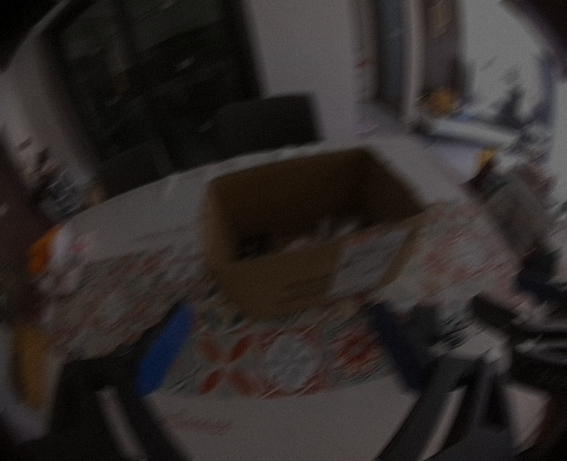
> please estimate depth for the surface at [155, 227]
approximately 0.478 m
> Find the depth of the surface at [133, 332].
approximately 0.311 m
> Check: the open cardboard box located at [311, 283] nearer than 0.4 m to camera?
yes
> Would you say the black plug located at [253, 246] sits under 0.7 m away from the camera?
yes
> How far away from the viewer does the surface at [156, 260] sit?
approximately 0.410 m
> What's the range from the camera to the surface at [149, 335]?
approximately 0.076 m
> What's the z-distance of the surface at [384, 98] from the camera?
approximately 2.719 m
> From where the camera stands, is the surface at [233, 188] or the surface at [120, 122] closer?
the surface at [233, 188]
